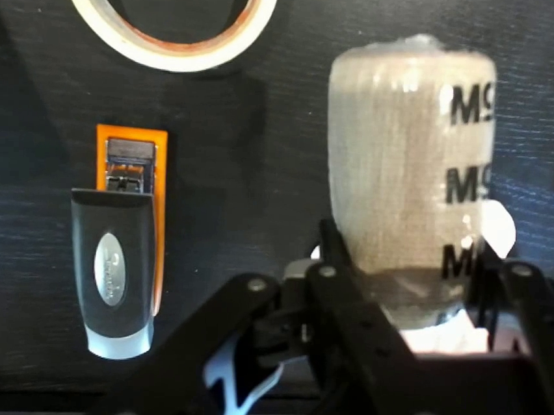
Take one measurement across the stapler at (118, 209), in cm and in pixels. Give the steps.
Actual size ≈ 12.4 cm
Opposite edges: (113, 359), (121, 127)
Apparent size = sqrt((121 - 113)^2 + (359 - 127)^2) = 232 px
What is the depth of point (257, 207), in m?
0.298
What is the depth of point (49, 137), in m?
0.253
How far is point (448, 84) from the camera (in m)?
0.129
